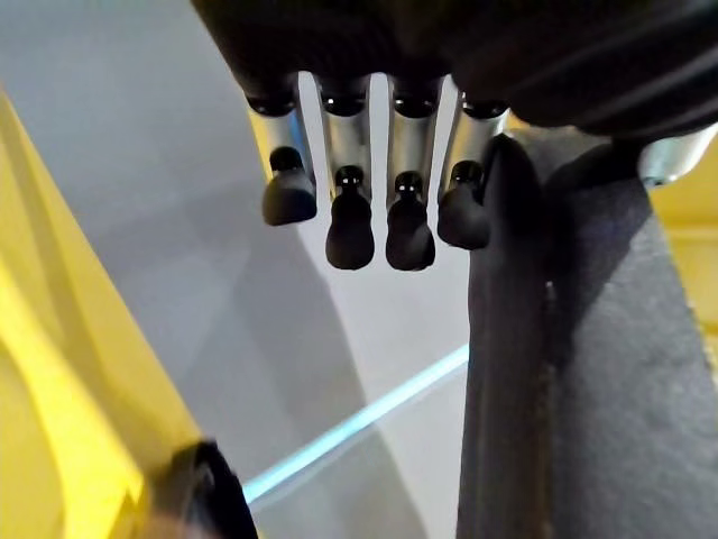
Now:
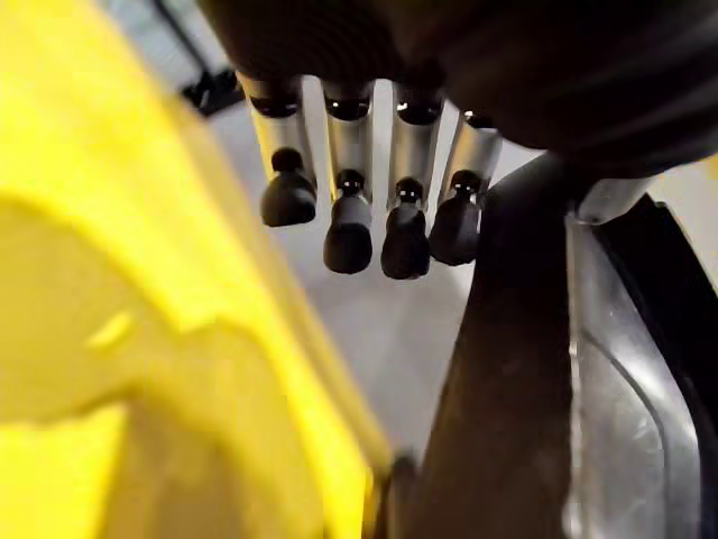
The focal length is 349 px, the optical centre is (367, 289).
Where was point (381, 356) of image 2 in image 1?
[228, 279]
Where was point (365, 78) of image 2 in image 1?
on the gripper
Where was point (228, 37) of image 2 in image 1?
on the gripper
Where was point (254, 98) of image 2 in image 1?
on the gripper
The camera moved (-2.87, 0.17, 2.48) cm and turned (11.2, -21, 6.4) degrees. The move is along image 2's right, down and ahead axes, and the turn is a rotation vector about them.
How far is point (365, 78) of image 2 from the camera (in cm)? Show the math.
In image 1: it moves with the camera, so can't triangulate
Depth ≈ 7.7 cm
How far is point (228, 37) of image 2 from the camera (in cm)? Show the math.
In image 1: it moves with the camera, so can't triangulate
Depth ≈ 7.1 cm
